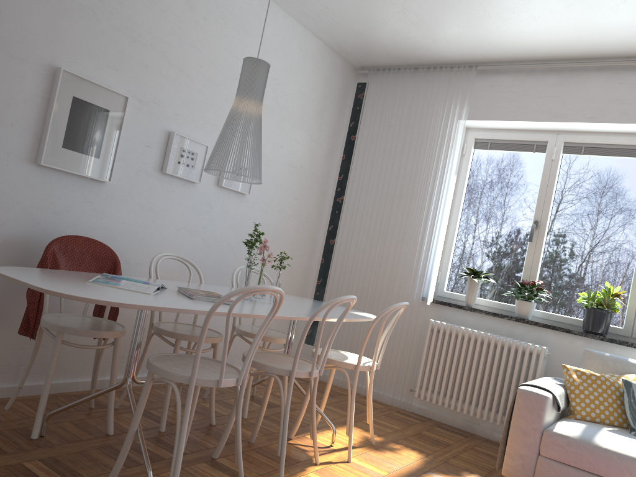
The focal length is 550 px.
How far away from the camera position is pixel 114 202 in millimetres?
3323

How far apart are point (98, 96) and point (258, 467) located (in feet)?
7.14

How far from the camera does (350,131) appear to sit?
5.20 meters

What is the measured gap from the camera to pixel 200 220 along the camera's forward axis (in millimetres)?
3912

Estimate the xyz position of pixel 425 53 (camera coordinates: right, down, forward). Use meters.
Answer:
(0.89, -1.61, 4.55)

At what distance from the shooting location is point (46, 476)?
2.19 meters

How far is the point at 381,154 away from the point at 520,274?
1559 millimetres

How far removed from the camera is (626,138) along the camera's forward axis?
13.4 feet

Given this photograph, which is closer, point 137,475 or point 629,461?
point 137,475

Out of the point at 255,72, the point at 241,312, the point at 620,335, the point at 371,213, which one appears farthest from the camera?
the point at 371,213

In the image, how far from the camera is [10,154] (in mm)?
2791

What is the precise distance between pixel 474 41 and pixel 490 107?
0.57 metres

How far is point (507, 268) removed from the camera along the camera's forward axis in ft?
14.7

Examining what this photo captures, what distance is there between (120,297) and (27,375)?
1.12m

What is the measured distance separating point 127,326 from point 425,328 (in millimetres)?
2285

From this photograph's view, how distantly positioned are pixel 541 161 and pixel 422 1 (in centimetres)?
164

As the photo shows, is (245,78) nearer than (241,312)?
No

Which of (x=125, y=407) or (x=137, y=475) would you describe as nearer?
(x=137, y=475)

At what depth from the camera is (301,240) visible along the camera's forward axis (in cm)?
493

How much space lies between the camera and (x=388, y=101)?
194 inches

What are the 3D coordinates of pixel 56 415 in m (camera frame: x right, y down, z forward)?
(-1.35, 0.86, 2.85)

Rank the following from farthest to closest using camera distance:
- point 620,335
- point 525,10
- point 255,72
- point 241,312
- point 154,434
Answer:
point 620,335
point 525,10
point 154,434
point 255,72
point 241,312

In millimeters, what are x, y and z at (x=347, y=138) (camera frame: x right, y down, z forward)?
(280, -1037, 5227)
